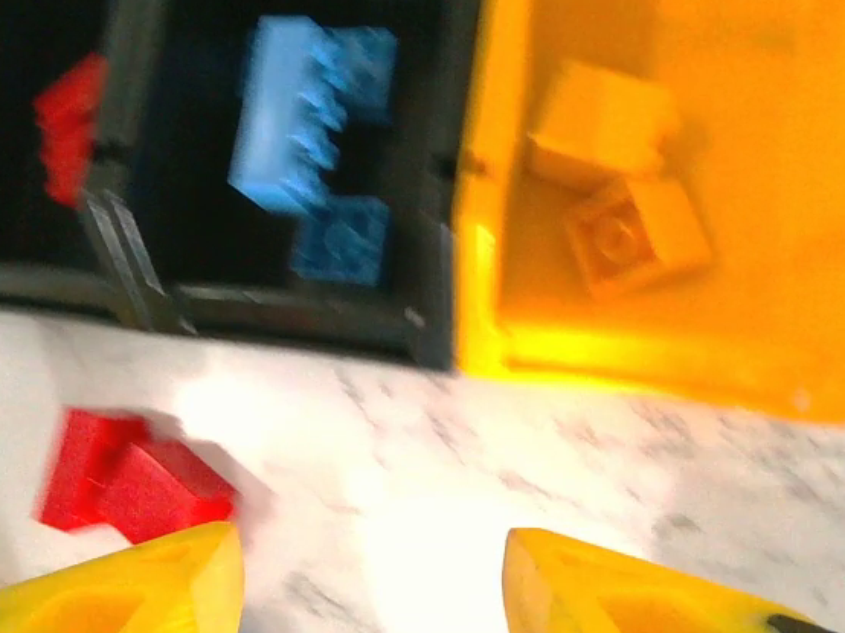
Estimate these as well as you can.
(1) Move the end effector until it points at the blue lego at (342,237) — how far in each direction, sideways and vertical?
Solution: Left: 1.4 cm / up: 0.2 cm
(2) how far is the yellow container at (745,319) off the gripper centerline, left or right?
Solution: Right: 13.4 cm
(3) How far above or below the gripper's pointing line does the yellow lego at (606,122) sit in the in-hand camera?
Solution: Up: 4.9 cm
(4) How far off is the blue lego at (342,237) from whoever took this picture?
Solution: 24.4 cm
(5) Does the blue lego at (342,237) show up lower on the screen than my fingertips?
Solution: No
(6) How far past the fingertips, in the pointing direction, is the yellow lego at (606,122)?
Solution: 14.9 cm
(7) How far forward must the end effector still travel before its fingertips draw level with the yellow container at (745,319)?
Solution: 12.9 cm
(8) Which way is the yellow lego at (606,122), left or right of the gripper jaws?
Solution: Right
